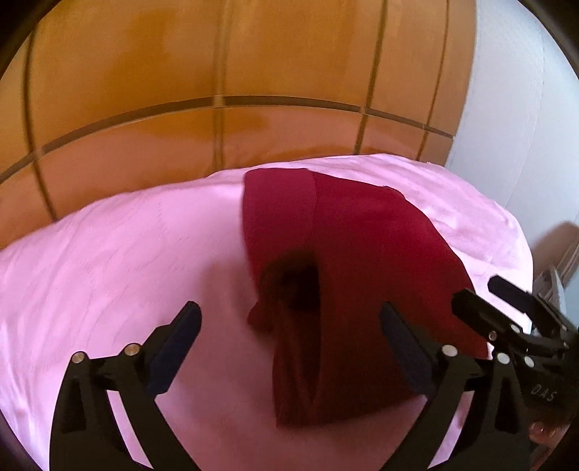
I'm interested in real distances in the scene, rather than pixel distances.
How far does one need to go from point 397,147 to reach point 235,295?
69.1 centimetres

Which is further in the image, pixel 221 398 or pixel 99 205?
pixel 99 205

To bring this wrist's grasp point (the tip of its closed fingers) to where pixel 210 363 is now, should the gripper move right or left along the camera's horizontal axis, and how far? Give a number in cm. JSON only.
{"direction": "left", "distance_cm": 5.9}

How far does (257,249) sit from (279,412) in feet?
0.47

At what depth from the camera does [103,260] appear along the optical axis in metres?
0.20

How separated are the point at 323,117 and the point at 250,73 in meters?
0.19

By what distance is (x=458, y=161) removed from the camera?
2.899ft

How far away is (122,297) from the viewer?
0.18 metres

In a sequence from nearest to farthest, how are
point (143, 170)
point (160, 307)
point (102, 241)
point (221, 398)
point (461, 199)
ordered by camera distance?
point (221, 398) → point (160, 307) → point (102, 241) → point (143, 170) → point (461, 199)

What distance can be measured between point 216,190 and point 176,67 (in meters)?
0.21

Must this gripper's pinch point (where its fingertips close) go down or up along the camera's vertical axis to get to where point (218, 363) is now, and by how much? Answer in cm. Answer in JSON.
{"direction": "down", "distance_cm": 5.9}

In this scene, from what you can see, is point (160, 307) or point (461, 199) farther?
point (461, 199)

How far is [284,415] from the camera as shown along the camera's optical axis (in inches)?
4.40

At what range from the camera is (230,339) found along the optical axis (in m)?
0.17

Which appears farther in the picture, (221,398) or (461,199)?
(461,199)

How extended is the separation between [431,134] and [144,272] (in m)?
1.00

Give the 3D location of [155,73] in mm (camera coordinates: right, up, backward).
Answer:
(-188, 242, -205)

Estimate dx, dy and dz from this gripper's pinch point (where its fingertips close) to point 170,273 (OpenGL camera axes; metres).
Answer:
(-0.121, 0.003, -0.079)

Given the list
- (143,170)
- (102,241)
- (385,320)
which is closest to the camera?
(385,320)

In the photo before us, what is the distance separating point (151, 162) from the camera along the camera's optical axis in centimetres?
29.9

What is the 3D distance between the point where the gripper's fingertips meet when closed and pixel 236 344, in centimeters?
7.1

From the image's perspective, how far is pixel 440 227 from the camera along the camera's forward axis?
0.35 m

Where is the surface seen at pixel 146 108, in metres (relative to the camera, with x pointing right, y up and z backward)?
(-0.207, 0.200, -0.236)

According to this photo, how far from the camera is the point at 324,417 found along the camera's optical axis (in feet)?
0.35

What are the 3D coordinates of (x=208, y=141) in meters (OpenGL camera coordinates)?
(-0.132, 0.171, -0.332)

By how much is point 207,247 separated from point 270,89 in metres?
0.29

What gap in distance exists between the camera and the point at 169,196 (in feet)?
0.98
